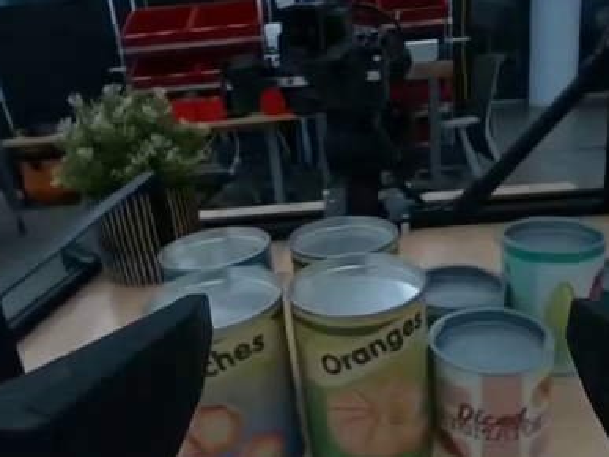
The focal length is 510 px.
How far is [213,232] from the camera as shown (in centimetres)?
32.8

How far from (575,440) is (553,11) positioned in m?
4.540

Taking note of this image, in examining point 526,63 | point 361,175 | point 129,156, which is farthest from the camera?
point 526,63

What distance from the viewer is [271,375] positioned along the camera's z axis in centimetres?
25.6

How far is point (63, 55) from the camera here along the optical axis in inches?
163.50

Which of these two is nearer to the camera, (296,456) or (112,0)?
(296,456)

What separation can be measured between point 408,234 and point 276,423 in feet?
1.563

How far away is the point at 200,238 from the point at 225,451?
0.410 ft

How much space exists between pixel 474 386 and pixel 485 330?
46mm

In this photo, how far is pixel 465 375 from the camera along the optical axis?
0.776ft

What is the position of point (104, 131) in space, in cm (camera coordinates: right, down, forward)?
(-22.5, -11.0, 60.3)

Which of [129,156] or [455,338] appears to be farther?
[129,156]

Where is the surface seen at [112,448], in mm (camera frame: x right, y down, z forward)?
(-26, 30, 72)

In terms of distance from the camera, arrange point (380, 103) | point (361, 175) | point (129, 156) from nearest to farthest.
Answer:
point (380, 103)
point (129, 156)
point (361, 175)

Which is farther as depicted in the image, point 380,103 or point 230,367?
point 380,103

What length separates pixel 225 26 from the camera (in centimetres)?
367.9

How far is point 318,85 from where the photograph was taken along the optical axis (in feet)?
1.666

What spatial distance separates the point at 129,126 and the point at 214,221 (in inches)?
8.80

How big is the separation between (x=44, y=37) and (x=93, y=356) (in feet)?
15.558

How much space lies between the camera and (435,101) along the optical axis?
2.515 metres

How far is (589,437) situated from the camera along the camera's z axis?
25.3cm

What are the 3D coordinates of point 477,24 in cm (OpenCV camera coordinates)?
(143.8, -169.4, 411.6)

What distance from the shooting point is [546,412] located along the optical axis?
0.805 feet
